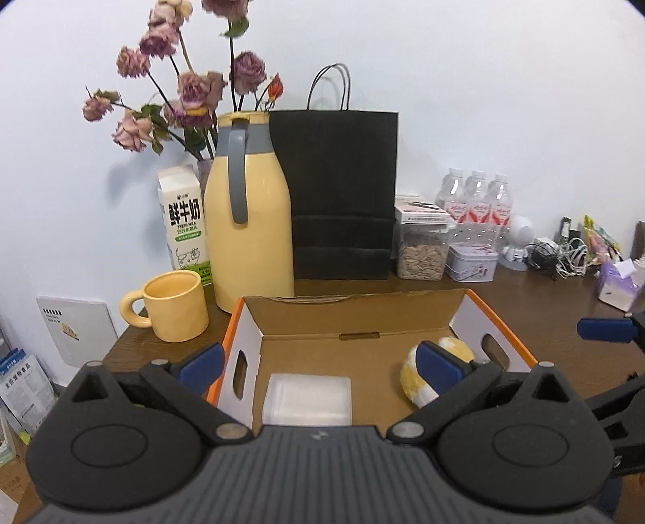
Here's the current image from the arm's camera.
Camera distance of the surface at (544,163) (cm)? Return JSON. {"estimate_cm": 60.0}
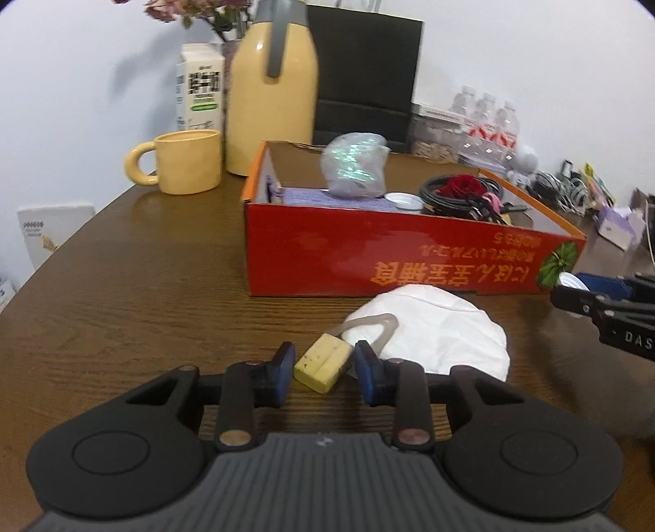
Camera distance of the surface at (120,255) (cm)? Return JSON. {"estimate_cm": 24.2}
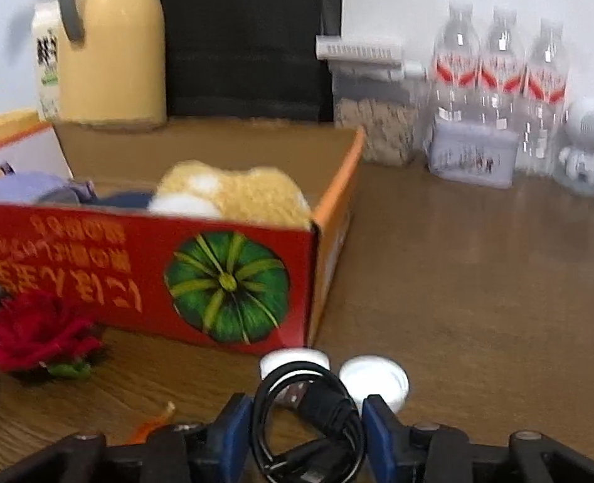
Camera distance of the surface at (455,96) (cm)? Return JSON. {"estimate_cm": 57.8}
